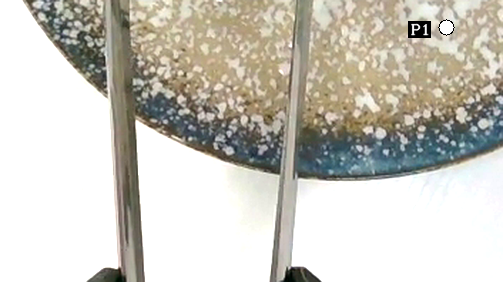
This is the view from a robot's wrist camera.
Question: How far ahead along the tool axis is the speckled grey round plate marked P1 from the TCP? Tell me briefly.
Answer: About 0.106 metres, forward only.

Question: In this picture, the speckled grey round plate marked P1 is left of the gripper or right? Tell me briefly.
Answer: Right, that's it.

